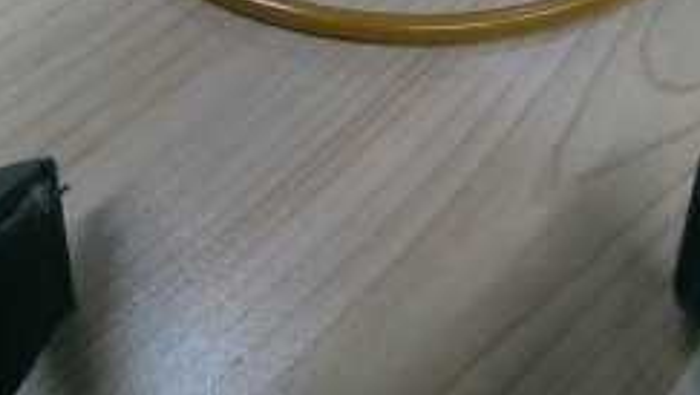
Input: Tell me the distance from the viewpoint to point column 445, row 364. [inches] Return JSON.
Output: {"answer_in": 3.8}
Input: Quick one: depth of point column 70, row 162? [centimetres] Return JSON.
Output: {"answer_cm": 10.4}
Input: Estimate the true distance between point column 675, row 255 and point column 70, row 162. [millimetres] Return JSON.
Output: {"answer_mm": 101}
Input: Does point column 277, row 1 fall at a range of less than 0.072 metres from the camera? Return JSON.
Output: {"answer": false}
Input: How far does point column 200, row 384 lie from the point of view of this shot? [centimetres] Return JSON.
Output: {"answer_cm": 9.3}
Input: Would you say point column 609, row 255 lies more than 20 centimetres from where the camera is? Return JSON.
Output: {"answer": false}
